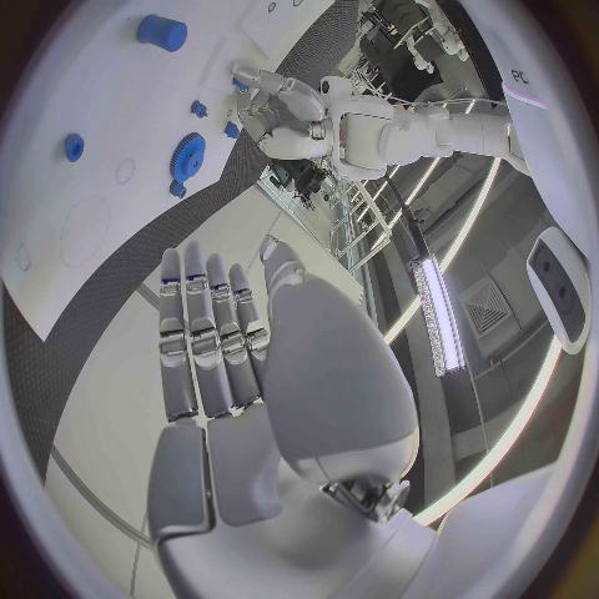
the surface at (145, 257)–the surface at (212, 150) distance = 20.4 cm
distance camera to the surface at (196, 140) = 17.1 cm
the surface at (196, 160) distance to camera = 18.9 cm
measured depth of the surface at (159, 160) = 14.2 cm
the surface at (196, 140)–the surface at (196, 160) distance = 2.4 cm
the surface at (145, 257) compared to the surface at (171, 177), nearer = the surface at (171, 177)
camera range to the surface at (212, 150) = 24.3 cm
